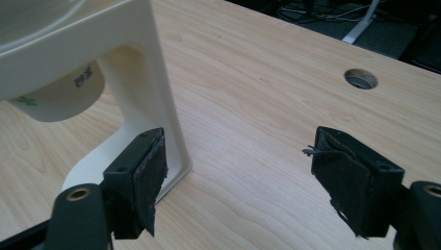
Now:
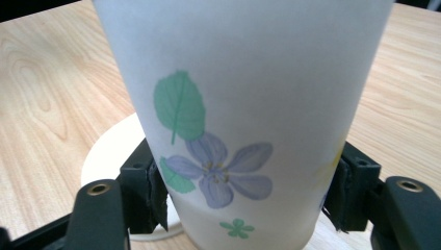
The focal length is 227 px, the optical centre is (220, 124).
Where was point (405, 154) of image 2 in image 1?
[273, 164]
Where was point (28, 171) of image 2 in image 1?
[20, 199]
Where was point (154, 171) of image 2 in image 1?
on the gripper
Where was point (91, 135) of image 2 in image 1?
[63, 168]
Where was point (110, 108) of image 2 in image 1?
[76, 144]
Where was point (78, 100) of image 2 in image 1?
[50, 138]
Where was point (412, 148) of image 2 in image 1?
[279, 159]
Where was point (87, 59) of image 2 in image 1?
hidden
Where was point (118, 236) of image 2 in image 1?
on the gripper
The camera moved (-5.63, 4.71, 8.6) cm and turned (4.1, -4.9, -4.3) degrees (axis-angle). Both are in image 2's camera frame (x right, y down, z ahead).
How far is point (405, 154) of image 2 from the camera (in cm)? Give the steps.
Same point in image 1: (273, 164)
Lens distortion: small
Corrected for the turn = (273, 164) rotated by (-4.1, 4.9, 4.3) degrees = (291, 187)
Parallax in x = 291 − 405 = -114 px
Pixels from centre = 291 − 220 = 71 px
Depth = (focal length × move right − pixels from centre × move ahead) ÷ parallax = (227 × (-5.63) − 71 × 8.6) ÷ (-114) = (-1278.01 − 610.6) ÷ (-114) = -1888.61 ÷ (-114) = 16.6 cm
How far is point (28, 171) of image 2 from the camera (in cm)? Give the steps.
Same point in image 1: (20, 199)
Lens distortion: small
Corrected for the turn = (20, 199) rotated by (-4.1, 4.9, 4.3) degrees = (43, 198)
Parallax in y = 198 − 171 = 27 px
Pixels from centre = 198 − 124 = 74 px
Depth = (focal length × move down − pixels from centre × move ahead) ÷ parallax = (227 × 4.71 − 74 × 8.6) ÷ 27 = (1069.17 − 636.4) ÷ 27 = 432.77 ÷ 27 = 16.0 cm
